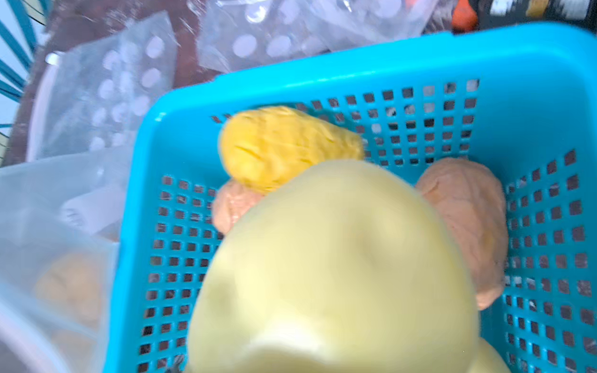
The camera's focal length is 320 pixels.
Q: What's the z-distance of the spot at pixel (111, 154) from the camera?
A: around 38.9 cm
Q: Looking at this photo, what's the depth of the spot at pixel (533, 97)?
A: around 15.7 cm
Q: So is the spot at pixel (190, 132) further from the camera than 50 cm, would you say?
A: no
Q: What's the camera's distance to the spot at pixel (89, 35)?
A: around 46.3 cm
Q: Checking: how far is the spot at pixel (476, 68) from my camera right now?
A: around 15.4 cm
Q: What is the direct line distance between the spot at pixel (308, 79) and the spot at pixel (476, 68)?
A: around 8.4 cm
